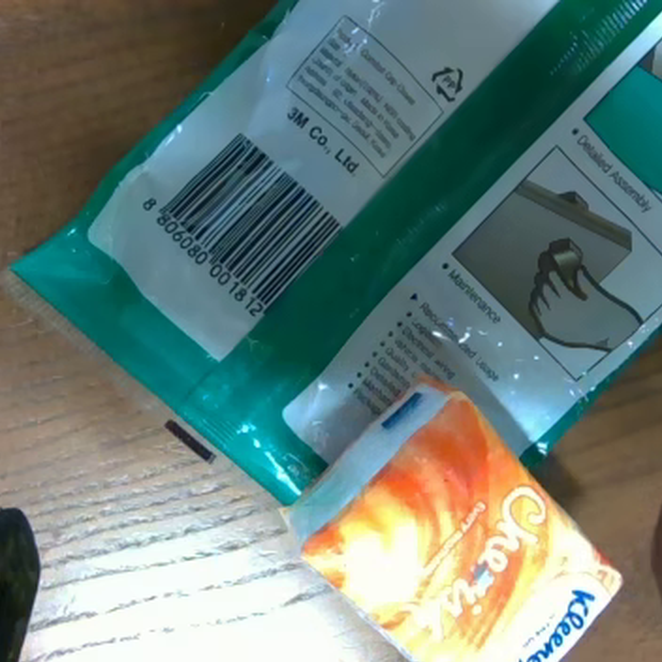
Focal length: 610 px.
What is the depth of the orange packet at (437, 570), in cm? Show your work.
Real size ≈ 4.8 cm
Edge pixels: (380, 628), (531, 477)
Size in the image = √((531 − 380)² + (628 − 477)²) = 214 px
Distance = focal length × real size / size in the image = 610 × 4.8 / 214 = 13.7 cm
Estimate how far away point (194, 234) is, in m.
0.148
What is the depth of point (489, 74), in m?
0.149
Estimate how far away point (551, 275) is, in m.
0.157
